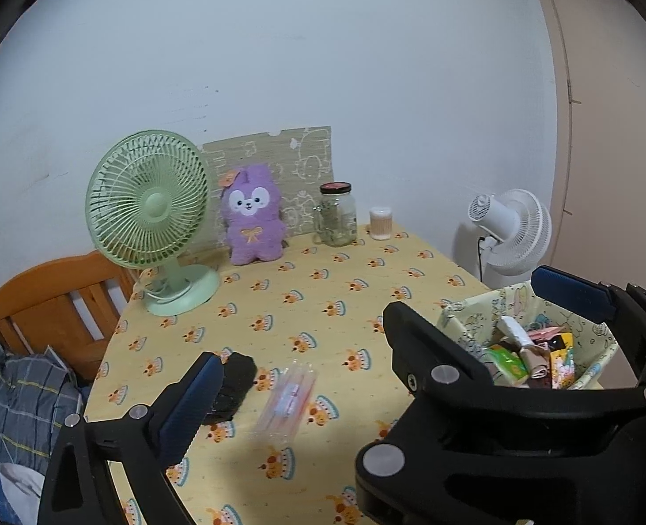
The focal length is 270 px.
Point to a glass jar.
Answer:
(336, 215)

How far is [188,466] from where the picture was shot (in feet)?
0.65

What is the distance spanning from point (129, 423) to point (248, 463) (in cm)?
21.3

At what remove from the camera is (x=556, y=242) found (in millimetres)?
913

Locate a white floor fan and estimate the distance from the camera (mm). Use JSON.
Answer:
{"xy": [512, 230], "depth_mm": 670}

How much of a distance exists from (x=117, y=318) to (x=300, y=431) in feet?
2.27

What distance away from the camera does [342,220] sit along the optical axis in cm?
60.9

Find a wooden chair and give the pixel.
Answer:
[57, 296]

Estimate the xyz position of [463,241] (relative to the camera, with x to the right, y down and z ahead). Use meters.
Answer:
(0.508, -0.082, 0.891)

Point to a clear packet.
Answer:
(289,396)

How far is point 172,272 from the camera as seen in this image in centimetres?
47.8

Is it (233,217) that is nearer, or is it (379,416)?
(379,416)

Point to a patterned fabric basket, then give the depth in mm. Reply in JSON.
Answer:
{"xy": [473, 319], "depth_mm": 264}

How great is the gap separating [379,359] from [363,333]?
54 millimetres

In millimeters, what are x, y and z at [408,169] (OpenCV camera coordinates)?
(242, -269, 721)

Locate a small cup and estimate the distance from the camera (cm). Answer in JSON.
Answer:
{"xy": [380, 224], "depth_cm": 63.9}

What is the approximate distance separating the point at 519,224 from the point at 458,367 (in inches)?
32.74

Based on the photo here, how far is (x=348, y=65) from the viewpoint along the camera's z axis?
0.55 metres

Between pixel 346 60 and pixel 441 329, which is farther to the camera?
pixel 346 60

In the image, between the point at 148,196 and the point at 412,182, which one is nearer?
the point at 148,196

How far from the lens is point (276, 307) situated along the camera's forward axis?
441 millimetres

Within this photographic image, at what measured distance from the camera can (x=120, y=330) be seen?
15.88 inches

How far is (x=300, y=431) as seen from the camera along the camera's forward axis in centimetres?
24.3
